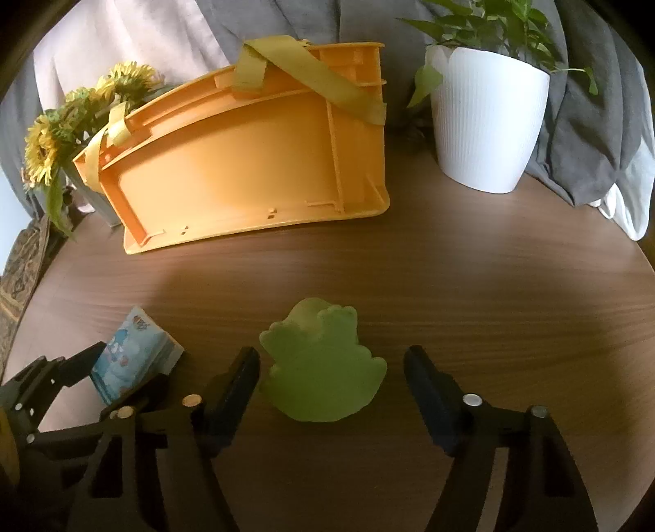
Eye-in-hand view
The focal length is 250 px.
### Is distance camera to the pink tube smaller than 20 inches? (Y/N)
not found

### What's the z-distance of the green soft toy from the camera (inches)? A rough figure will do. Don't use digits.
four inches

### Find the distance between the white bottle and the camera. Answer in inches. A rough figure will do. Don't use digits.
can't see any white bottle

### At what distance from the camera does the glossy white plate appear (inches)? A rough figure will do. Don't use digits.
no glossy white plate in view

